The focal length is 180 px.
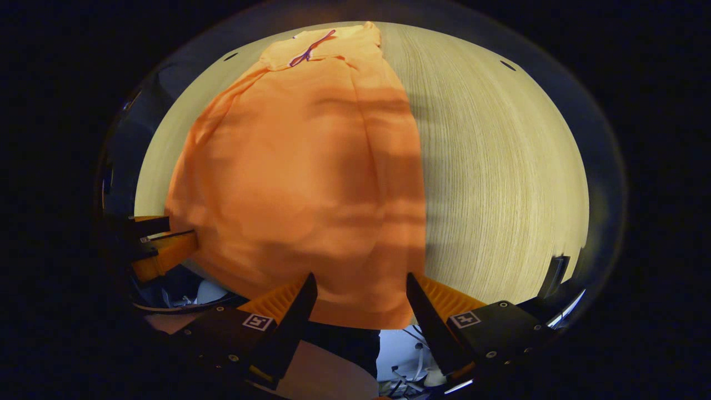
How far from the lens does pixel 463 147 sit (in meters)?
0.14

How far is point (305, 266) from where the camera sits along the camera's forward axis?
0.14m

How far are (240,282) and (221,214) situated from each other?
0.271ft

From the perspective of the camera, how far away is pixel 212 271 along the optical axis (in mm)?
140

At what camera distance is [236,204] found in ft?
0.47

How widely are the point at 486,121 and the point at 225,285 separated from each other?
14.47 inches

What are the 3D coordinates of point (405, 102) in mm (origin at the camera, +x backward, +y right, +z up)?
(-146, 48, 116)

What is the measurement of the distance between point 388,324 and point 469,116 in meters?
0.26

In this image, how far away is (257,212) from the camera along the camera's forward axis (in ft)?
0.47

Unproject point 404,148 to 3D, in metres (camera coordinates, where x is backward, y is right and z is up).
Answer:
(-0.140, 0.041, 0.054)

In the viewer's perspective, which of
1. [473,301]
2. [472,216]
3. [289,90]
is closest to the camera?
[473,301]

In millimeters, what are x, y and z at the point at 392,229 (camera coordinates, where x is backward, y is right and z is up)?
(-136, 28, -22)

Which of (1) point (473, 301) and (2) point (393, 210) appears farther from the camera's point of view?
(2) point (393, 210)

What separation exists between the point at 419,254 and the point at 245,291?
17.7 centimetres

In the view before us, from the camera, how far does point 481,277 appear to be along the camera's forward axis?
0.13 m

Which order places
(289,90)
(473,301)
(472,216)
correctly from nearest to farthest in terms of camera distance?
(473,301)
(472,216)
(289,90)

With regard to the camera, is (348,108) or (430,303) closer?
(430,303)

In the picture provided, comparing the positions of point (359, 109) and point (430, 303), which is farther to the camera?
point (359, 109)

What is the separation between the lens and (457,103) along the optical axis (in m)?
0.15

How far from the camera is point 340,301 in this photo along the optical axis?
0.14m

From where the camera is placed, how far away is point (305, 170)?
0.470 feet

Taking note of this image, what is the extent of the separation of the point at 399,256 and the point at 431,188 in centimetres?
6.9

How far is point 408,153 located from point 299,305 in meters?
0.16
